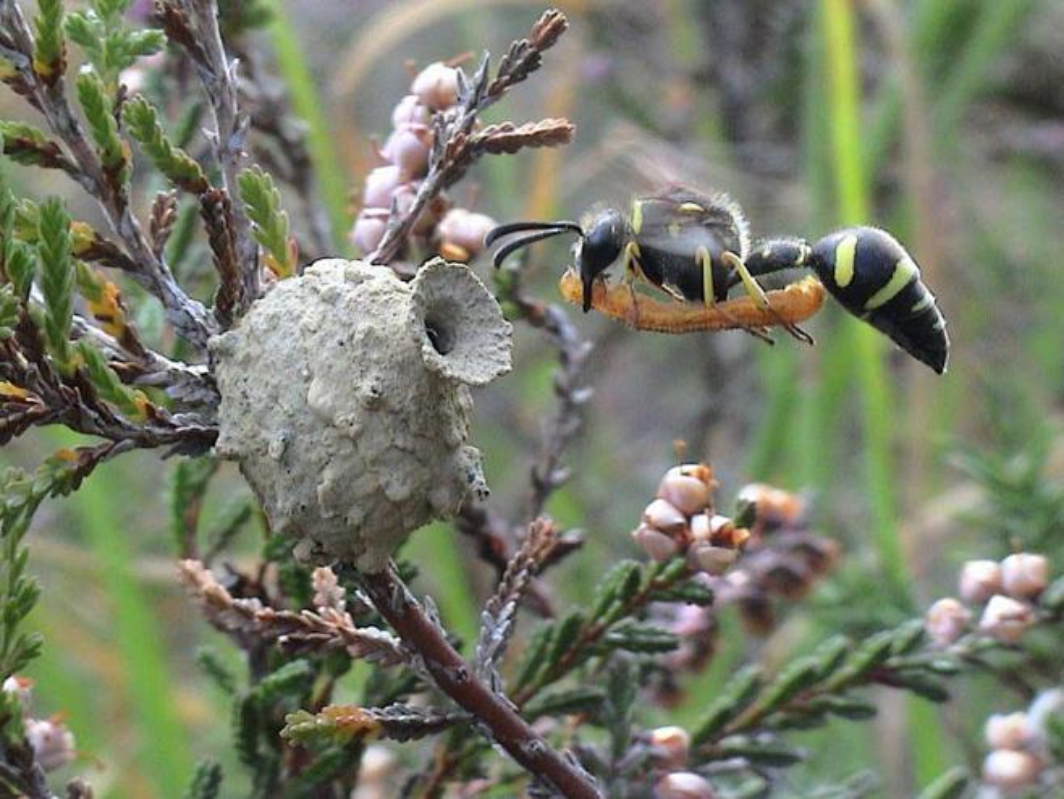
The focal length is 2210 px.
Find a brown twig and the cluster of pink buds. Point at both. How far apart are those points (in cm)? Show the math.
Brown twig: pixel (466, 122), depth ≈ 7.1 cm
Cluster of pink buds: pixel (751, 581), depth ≈ 10.3 cm
Offset in the image plane ≈ 2.1 cm
Depth offset = 10.3 - 7.1 = 3.2 cm
Distance = √(offset in the image plane² + depth offset²) = √(2.1² + 3.2²) = 3.8 cm
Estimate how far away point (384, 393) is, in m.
0.061
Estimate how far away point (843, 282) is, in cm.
7.4
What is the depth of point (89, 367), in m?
0.064
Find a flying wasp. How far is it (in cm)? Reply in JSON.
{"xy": [728, 261], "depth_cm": 7.2}
